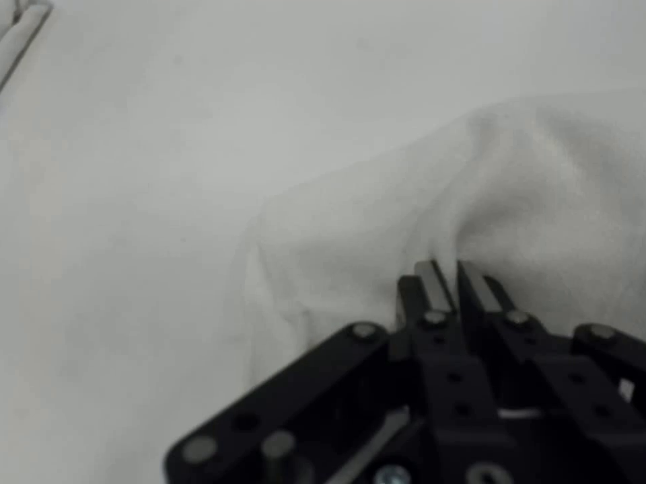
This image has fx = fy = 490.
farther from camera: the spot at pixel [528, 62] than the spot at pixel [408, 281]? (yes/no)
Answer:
Yes
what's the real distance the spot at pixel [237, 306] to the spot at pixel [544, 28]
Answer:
Around 17.0 centimetres
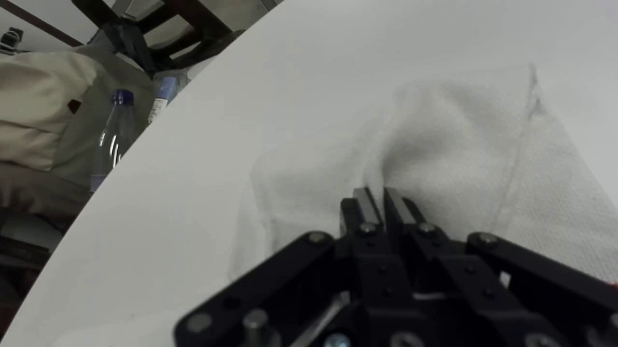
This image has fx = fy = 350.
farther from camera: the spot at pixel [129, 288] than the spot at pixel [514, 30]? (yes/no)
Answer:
Yes
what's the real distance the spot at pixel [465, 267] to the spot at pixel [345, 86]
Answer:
Around 16.0 centimetres
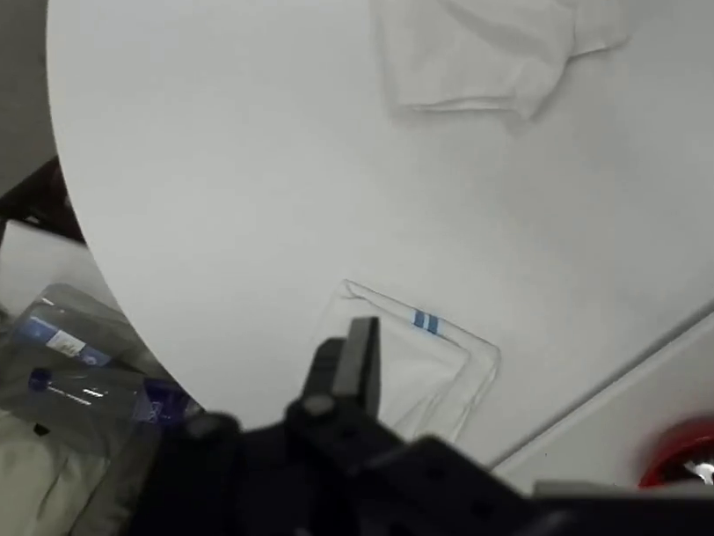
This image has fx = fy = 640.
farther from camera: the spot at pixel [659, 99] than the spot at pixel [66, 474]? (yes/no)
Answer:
No
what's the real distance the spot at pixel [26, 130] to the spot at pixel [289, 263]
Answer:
Around 105.9 centimetres
